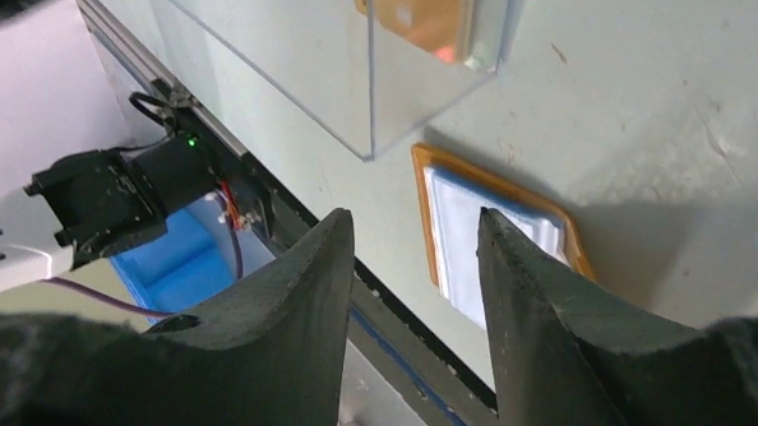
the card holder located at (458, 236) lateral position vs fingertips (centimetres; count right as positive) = 2.0
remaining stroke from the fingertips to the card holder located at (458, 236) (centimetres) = 5.3
